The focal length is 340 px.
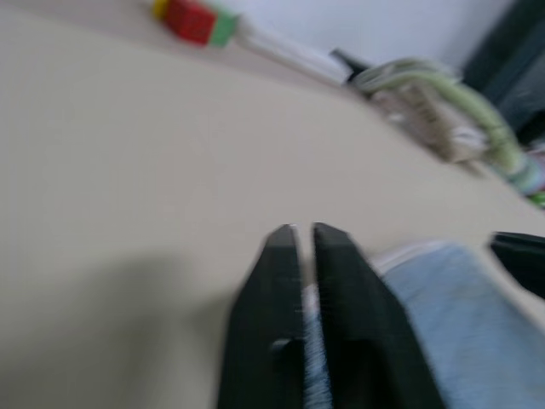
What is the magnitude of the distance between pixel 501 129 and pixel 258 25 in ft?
1.367

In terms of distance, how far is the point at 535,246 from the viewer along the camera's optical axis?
0.184 meters

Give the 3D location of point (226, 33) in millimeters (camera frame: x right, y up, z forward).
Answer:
(-57, 217, 422)

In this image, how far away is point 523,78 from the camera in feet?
2.965

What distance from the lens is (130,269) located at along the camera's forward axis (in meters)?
0.118

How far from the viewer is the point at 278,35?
508 millimetres

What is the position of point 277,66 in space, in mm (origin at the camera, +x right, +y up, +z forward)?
(8, 202, 487)

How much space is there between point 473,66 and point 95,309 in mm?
1197

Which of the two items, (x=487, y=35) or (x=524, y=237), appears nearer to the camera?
(x=524, y=237)

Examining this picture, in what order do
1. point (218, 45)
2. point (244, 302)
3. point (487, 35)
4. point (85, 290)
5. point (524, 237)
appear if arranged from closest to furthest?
1. point (244, 302)
2. point (85, 290)
3. point (524, 237)
4. point (218, 45)
5. point (487, 35)

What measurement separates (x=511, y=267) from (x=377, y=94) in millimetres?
461

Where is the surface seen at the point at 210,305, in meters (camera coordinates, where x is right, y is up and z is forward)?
(-0.022, -0.037, 0.122)

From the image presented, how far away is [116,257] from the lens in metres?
0.119

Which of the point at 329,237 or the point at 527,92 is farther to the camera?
the point at 527,92

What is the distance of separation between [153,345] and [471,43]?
115.0 cm

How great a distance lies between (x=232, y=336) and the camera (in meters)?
0.062

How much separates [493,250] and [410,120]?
396 mm

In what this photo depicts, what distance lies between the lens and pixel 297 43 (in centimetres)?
52.7

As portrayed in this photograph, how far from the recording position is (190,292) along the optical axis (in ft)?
0.402

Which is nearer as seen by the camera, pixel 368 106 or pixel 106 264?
pixel 106 264

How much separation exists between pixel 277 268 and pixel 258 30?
1.647ft

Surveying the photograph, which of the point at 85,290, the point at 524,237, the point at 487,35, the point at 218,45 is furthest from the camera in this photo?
the point at 487,35

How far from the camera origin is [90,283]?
0.353ft
